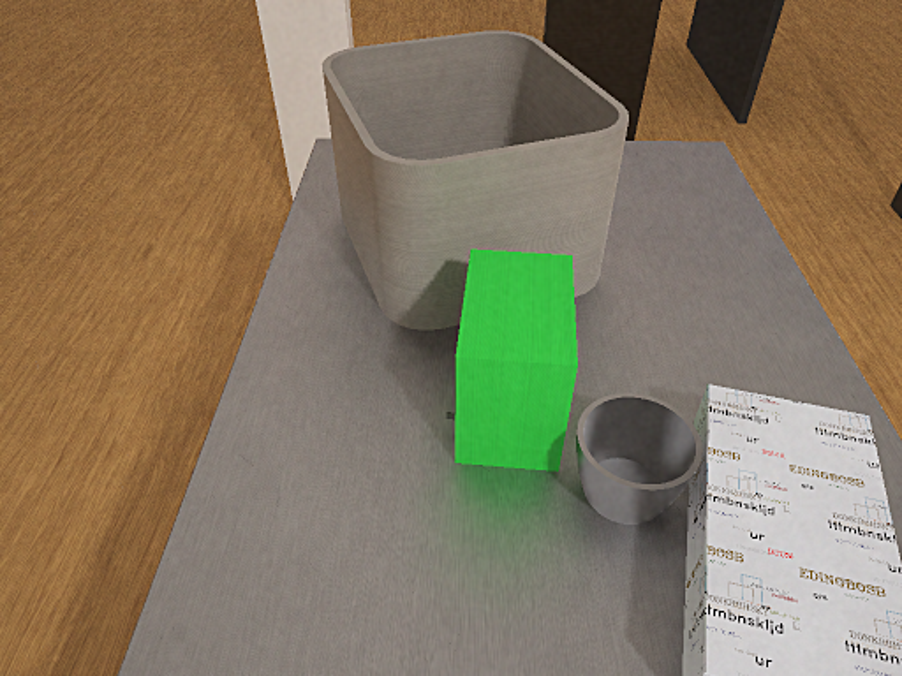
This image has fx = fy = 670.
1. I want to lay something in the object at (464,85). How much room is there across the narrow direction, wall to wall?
19.9 cm
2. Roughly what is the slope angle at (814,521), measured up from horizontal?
0 degrees
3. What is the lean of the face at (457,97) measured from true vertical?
0 degrees
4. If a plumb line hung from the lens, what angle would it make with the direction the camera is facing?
47 degrees
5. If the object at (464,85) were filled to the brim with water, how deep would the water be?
14.9 cm
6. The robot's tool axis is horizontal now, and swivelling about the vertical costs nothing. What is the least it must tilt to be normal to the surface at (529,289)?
90 degrees
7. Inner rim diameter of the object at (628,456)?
6.9 cm
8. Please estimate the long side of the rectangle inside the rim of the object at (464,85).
22.9 cm
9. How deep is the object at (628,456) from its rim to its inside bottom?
5.3 cm
